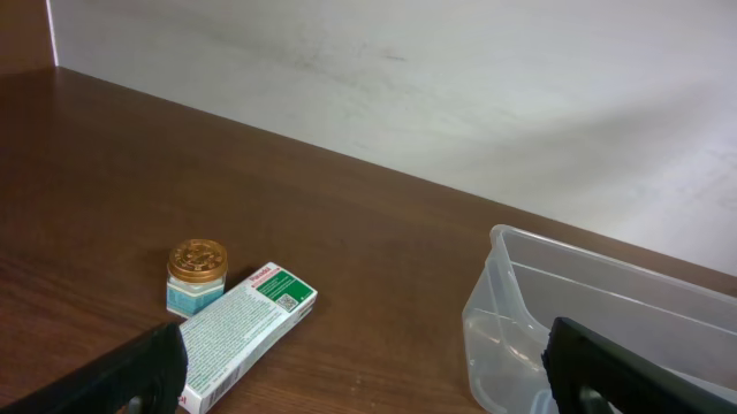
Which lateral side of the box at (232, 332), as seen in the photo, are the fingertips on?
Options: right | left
right
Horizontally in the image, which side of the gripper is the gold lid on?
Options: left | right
left
